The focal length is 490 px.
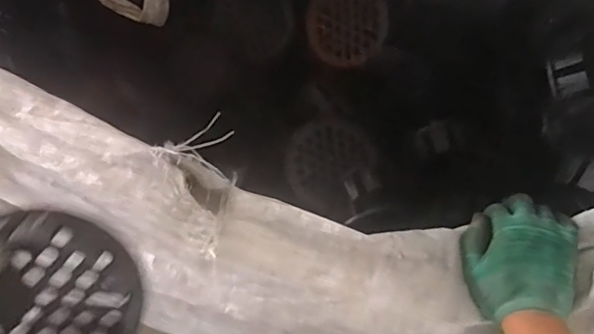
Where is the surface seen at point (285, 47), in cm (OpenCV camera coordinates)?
(-1.7, -19.6, 80.9)

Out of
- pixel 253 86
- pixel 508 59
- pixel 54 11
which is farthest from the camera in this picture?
pixel 54 11

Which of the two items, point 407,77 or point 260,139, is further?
point 260,139

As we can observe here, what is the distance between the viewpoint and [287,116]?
2.761ft

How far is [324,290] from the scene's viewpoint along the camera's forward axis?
484 millimetres

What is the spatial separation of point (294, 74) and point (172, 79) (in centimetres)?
20.5

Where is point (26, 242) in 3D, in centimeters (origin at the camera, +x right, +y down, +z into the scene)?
(-18.0, 5.1, 34.4)

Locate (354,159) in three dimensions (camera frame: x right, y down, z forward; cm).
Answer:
(8.4, -1.1, 70.4)

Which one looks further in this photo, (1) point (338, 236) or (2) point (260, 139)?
(2) point (260, 139)

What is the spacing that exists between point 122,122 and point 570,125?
69.2 centimetres

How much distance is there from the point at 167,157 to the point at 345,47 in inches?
14.67

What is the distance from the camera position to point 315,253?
0.49m

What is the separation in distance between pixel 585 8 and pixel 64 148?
0.65m

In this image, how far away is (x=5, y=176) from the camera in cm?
58.9

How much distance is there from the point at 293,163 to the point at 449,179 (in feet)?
0.72

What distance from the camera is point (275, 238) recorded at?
49.3 centimetres

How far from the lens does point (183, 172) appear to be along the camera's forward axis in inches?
20.10

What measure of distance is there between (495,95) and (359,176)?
22.3 centimetres

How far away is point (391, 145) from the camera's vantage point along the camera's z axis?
2.281ft

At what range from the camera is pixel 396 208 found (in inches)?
25.54

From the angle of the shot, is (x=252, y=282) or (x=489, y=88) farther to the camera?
(x=489, y=88)

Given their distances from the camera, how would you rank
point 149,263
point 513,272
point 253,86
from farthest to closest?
1. point 253,86
2. point 149,263
3. point 513,272

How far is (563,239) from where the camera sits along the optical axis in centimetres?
50.0
